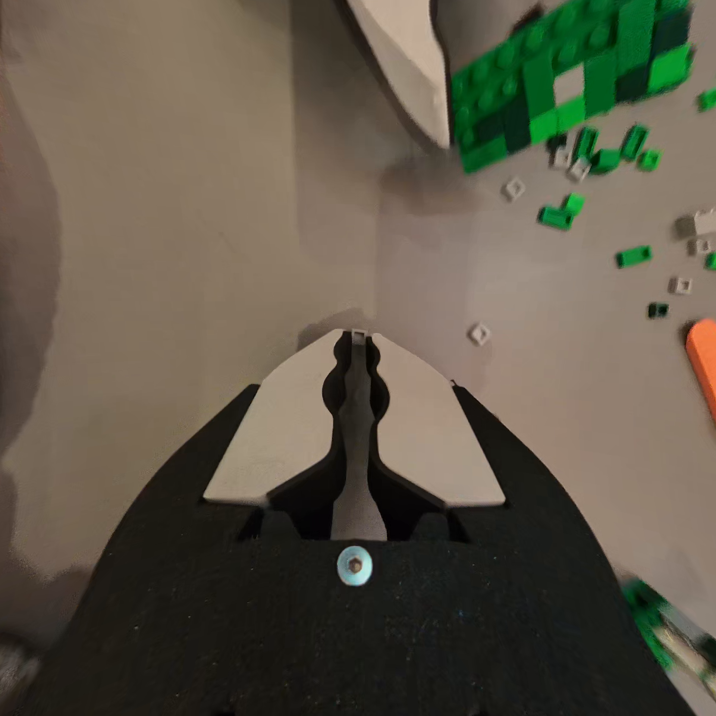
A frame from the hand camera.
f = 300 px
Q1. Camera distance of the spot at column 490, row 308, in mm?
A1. Estimated at 156 millimetres.

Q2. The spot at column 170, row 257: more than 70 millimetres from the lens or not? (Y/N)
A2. Y

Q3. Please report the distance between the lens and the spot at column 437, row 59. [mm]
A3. About 94 millimetres.

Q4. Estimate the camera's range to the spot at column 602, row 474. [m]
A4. Approximately 0.164 metres.

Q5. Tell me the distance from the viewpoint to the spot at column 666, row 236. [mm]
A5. Looks like 157 millimetres.

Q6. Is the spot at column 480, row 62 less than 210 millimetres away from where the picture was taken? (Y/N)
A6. Y

